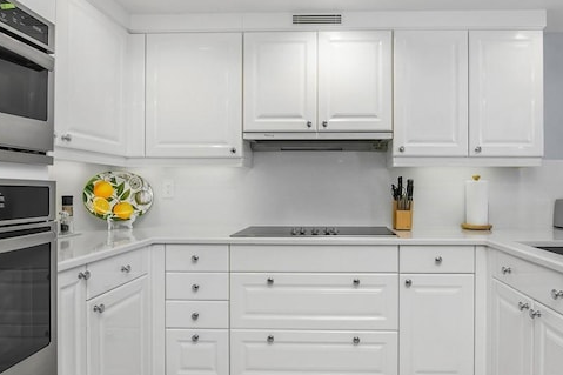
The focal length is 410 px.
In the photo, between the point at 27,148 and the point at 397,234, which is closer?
the point at 27,148

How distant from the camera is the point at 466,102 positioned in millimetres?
2325

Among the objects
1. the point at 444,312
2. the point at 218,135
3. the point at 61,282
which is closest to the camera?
the point at 61,282

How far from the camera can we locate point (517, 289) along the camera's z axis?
169 cm

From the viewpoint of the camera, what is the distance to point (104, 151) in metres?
2.23

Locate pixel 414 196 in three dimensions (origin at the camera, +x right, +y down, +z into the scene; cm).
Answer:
(88, 6, 265)

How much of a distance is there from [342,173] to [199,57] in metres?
1.15

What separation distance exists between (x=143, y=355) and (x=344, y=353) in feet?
3.39

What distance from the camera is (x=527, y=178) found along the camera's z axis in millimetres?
2593

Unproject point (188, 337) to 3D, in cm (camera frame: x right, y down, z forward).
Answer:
(-49, 80, 219)

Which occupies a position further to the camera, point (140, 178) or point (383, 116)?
point (140, 178)

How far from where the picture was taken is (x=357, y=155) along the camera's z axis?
8.81ft

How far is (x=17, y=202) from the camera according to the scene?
3.53 feet

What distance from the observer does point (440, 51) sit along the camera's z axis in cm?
234

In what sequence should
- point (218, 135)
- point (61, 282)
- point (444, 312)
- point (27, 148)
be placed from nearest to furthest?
point (27, 148)
point (61, 282)
point (444, 312)
point (218, 135)

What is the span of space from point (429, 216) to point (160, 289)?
1.72 m

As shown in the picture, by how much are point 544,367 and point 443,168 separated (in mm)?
1419

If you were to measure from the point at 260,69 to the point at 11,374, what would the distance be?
1873 millimetres

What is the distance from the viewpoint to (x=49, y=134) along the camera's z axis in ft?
3.92

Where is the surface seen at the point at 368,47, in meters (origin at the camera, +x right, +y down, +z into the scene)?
(0.51, -0.81, 2.36)

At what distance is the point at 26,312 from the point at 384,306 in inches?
62.5

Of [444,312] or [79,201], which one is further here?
[79,201]

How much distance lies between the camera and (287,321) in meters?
2.14
